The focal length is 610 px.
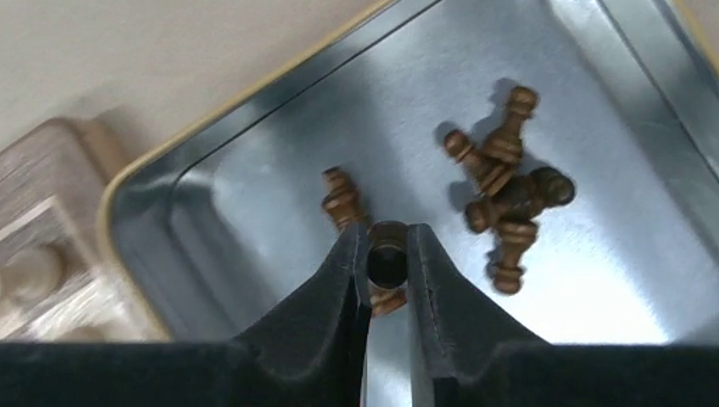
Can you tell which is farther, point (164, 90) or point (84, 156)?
point (164, 90)

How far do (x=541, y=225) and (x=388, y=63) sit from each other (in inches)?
3.25

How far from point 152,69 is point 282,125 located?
2.22 inches

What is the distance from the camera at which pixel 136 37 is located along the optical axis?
237 mm

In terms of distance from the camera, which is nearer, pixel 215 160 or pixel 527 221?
pixel 527 221

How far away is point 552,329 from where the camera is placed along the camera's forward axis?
0.227 m

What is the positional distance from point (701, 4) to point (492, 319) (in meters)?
0.190

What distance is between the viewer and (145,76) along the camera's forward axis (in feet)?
0.780

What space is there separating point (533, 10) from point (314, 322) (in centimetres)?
17.2

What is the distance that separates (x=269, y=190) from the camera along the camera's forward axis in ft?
0.762

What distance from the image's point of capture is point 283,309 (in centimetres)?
9.4

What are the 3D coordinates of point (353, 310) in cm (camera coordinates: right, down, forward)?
(-0.1, 1.6, 9.4)

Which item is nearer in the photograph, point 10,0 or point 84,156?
point 84,156

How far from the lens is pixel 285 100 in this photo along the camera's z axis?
8.77 inches

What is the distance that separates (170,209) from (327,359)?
177 millimetres

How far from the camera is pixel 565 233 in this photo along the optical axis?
22.3 centimetres

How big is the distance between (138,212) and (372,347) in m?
0.098

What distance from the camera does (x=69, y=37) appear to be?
0.787ft

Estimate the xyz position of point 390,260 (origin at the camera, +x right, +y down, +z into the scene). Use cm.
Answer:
(0.7, 1.2, 13.1)

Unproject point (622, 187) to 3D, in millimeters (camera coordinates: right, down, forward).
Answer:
(97, -6, 219)

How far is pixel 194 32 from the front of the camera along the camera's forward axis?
23.5cm
